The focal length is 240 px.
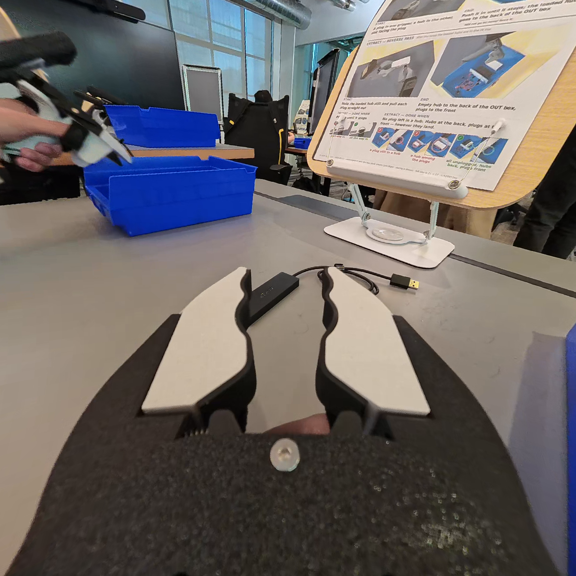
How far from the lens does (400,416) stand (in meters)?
0.060

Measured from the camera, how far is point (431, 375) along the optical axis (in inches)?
2.74

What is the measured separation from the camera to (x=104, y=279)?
315 millimetres

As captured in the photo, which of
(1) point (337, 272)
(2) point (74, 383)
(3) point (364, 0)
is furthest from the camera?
(3) point (364, 0)

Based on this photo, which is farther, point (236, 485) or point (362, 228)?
point (362, 228)

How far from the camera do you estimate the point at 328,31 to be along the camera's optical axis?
189.39 inches

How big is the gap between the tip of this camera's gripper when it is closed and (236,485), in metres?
0.109

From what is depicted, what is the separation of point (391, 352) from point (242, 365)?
0.047 m

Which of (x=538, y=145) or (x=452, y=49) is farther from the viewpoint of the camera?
(x=452, y=49)

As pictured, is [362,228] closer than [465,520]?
No

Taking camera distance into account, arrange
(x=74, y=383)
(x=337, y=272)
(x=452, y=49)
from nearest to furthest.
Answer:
(x=337, y=272), (x=74, y=383), (x=452, y=49)

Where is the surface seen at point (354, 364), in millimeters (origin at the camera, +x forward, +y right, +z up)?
(73, 20, -23)

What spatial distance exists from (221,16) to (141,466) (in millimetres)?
6935

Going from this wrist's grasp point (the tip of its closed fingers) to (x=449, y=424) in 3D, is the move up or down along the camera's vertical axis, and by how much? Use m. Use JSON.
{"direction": "down", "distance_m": 0.043}

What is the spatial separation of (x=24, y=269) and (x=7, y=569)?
1.126ft

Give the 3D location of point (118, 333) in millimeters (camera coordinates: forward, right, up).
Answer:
(238, -168, -45)

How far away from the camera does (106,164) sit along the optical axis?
510mm

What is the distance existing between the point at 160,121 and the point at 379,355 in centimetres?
94.0

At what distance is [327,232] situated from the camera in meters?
0.497

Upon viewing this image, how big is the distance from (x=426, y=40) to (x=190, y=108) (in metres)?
1.871

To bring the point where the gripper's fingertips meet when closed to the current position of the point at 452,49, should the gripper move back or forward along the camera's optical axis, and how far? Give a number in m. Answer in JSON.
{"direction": "forward", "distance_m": 0.193}

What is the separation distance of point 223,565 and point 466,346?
0.294 m

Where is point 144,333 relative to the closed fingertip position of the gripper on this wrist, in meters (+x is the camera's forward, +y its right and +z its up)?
(0.098, -0.143, -0.055)

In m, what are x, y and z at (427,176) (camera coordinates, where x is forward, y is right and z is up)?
(0.326, 0.188, 0.150)

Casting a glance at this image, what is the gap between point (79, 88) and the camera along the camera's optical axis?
2.812 m

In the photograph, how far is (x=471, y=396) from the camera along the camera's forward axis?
64 millimetres

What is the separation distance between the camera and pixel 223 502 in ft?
0.141
